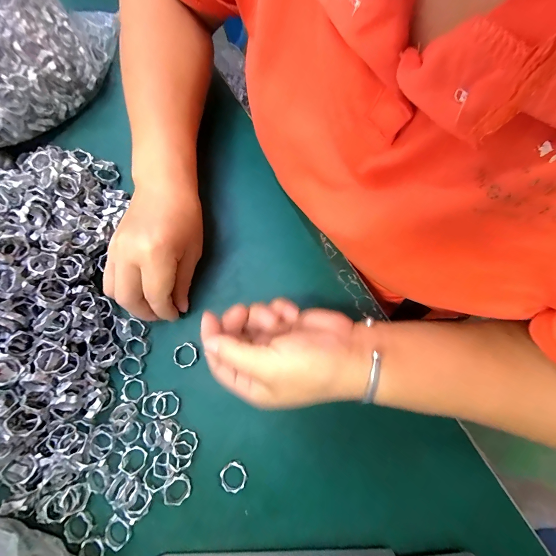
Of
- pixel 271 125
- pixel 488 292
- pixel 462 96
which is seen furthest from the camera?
pixel 271 125

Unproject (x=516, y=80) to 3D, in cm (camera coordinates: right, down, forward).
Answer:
(8.0, -6.6, 9.6)

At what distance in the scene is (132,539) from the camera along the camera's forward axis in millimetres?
233

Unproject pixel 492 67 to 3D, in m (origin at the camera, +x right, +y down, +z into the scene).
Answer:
(0.076, -0.074, 0.102)

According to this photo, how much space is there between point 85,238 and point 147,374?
0.141m

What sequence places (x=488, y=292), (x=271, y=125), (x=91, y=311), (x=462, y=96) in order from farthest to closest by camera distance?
(x=91, y=311), (x=271, y=125), (x=488, y=292), (x=462, y=96)

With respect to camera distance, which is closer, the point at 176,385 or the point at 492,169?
the point at 492,169

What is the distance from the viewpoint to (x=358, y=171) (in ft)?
0.601

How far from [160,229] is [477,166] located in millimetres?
197

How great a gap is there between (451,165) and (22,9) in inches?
15.37

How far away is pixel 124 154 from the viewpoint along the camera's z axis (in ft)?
1.038

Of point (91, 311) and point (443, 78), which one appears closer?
point (443, 78)

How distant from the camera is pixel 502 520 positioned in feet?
0.751

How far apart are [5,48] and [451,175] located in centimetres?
39.2

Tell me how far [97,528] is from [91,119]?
408 mm

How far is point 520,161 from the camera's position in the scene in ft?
0.364

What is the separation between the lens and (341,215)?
204 millimetres

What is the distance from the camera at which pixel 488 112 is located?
0.105 metres

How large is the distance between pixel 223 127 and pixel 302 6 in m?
0.173

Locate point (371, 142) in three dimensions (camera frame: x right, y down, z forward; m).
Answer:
(0.056, -0.080, 0.170)

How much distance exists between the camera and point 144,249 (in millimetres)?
209

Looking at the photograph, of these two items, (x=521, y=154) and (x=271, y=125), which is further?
(x=271, y=125)

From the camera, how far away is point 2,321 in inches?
8.90
